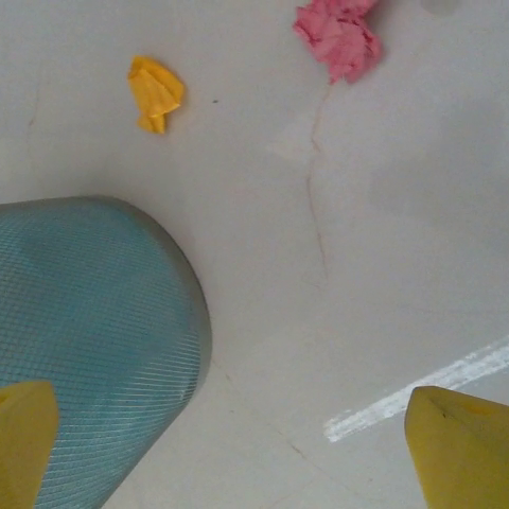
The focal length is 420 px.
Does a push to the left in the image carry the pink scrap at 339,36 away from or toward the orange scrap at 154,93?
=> toward
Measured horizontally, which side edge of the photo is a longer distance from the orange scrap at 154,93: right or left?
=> right
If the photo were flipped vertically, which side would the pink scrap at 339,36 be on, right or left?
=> right
